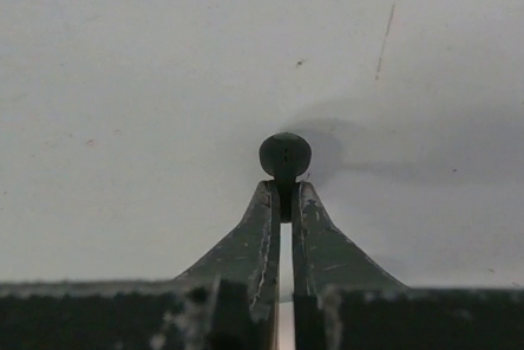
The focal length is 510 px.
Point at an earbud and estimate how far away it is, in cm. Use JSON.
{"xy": [285, 156], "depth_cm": 15.4}
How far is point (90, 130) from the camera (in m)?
0.147
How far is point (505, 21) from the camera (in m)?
0.170
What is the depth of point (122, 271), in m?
0.161
